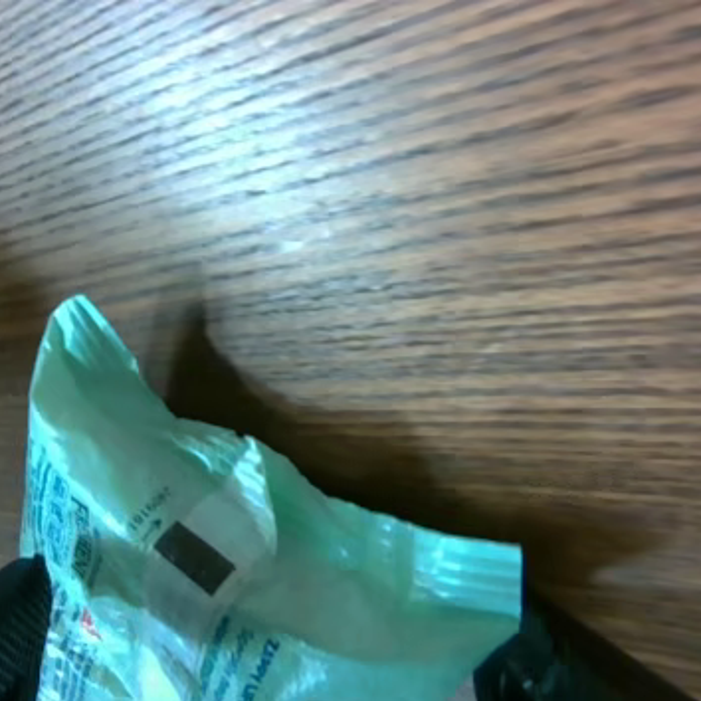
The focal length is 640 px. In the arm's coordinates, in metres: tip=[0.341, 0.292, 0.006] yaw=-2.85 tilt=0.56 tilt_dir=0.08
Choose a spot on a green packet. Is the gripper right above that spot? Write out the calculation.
Green packet: pixel (254, 597)
Spot straight below the gripper: (257, 590)
Error right in the image ≈ 0.005 m
Error up in the image ≈ 0.006 m
Image right, in the arm's axes = (cos(yaw), sin(yaw)) = (cos(-2.85), sin(-2.85)) = (-0.958, -0.287)
Image up, in the arm's axes = (-sin(yaw), cos(yaw)) = (0.287, -0.958)
Move = error right * image right + error up * image up = 0.005 * (-0.958, -0.287) + 0.006 * (0.287, -0.958) = (-0.003, -0.007) m
Goal = tip + move = (0.341, 0.292) + (-0.003, -0.007) = (0.338, 0.285) m
Length of the move = sqrt((-0.003)^2 + (-0.007)^2) = 0.008 m
Lined up (within 0.02 m)? 0.008 < 0.02, so yes
